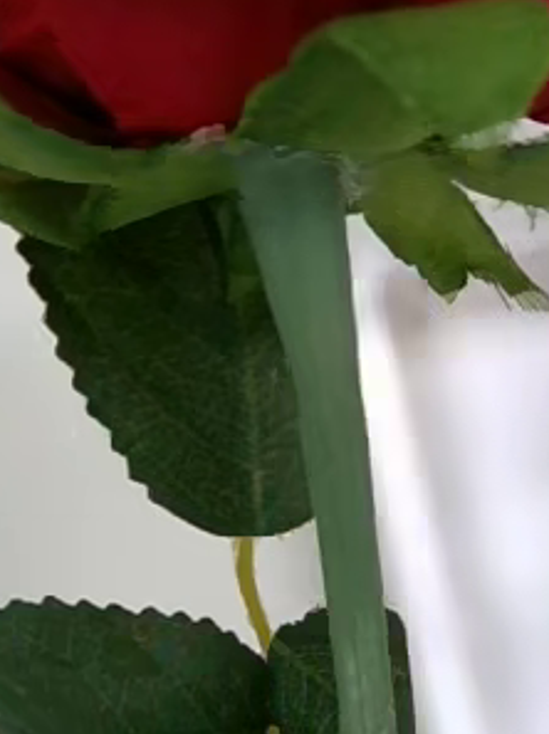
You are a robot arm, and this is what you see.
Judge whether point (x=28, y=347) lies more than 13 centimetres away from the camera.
yes

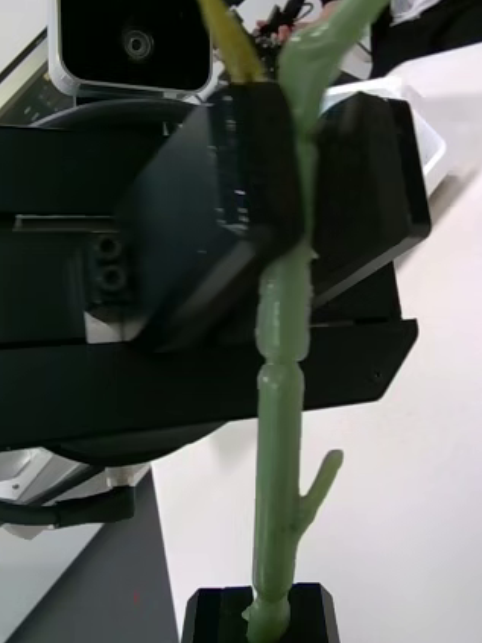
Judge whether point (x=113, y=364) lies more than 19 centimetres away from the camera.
no

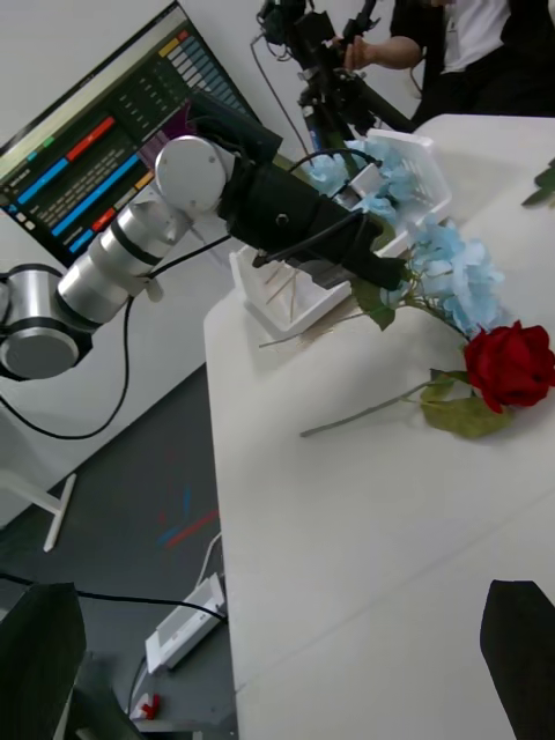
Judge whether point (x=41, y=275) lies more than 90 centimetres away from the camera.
no

